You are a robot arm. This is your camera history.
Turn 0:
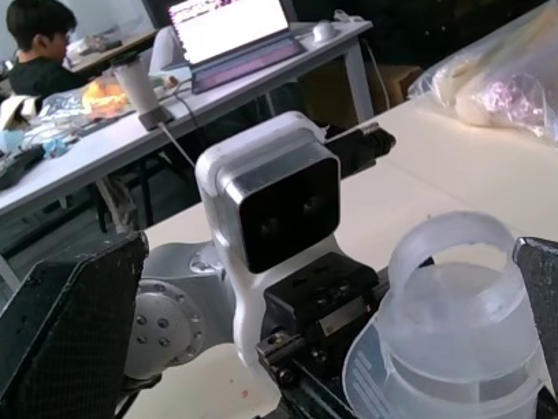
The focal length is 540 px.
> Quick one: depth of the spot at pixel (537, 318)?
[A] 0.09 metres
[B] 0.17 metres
A
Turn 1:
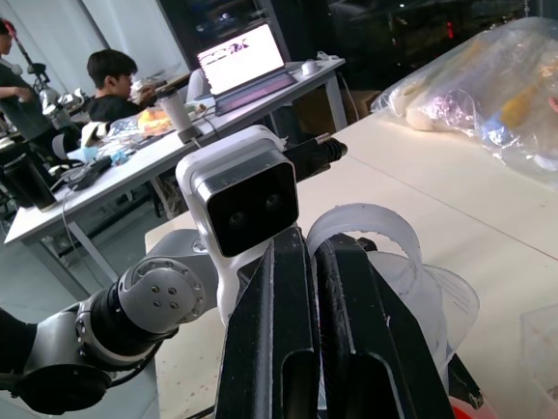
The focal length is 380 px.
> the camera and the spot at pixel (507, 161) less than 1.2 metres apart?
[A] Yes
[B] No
A
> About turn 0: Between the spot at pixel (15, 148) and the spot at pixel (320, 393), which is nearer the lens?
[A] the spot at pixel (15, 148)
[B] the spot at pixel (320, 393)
B
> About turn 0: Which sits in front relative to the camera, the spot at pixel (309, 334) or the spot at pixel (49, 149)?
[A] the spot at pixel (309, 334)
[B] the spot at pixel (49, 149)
A
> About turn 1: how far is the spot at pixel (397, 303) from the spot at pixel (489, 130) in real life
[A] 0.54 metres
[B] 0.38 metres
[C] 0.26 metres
A
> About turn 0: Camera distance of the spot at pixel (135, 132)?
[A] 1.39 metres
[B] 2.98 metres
A
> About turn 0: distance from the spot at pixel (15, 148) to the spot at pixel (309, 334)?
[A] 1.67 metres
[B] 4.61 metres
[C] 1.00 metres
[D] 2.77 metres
A
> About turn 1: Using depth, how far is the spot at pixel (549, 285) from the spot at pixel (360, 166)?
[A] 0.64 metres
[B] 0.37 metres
B
